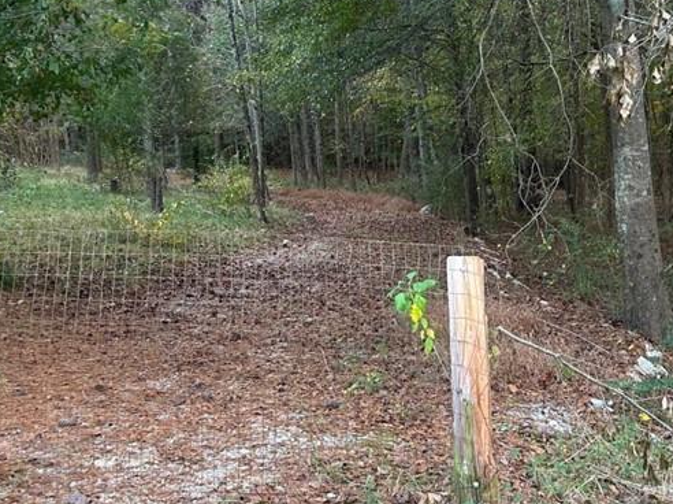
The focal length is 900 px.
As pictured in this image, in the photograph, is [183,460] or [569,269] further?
[569,269]

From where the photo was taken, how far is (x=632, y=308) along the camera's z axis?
29.2 feet

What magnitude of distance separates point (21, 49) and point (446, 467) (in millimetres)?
5812

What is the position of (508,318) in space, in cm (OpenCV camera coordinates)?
(155, 59, 814)

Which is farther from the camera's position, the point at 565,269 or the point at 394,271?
the point at 565,269

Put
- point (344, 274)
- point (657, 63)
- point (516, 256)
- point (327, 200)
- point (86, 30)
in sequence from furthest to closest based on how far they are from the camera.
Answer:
point (327, 200), point (516, 256), point (344, 274), point (86, 30), point (657, 63)

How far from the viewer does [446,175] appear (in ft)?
56.2

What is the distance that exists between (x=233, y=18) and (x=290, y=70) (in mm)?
3094

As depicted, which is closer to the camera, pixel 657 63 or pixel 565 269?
pixel 657 63

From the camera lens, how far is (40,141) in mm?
30131

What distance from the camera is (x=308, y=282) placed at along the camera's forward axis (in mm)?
10394

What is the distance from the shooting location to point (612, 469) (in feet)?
15.4

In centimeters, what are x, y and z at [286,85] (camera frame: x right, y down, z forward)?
(-81, -274, 1482)

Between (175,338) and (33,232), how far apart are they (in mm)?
2240

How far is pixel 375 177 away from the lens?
33.6 m

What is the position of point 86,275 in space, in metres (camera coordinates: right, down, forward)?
(-2.56, 0.24, 9.40)

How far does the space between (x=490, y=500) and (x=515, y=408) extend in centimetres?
219

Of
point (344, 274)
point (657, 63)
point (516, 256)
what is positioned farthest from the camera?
point (516, 256)

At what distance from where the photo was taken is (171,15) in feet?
65.5

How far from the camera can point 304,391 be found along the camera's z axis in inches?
269

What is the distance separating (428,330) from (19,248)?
6.43m

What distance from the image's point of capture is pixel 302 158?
33.2 metres

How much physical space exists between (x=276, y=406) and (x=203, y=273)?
177 inches
